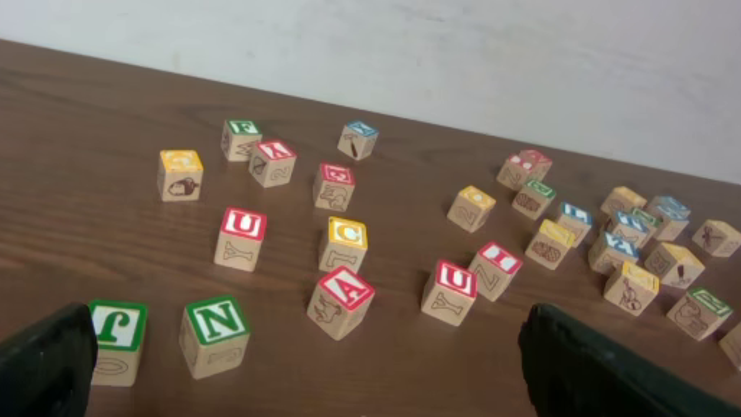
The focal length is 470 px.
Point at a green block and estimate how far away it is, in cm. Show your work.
Location: (216, 315)
Edges: (194, 326), (241, 312)
Span in the image = √((241 − 194)² + (326 − 312)²) = 49 px
Actual span ≈ 2.7 cm
Distance from the camera = focal length × actual span ÷ span in the image = 470 × 2.7 ÷ 49 = 25.9 cm
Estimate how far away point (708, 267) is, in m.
0.516
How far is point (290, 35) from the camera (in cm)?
58.3
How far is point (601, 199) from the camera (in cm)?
59.9
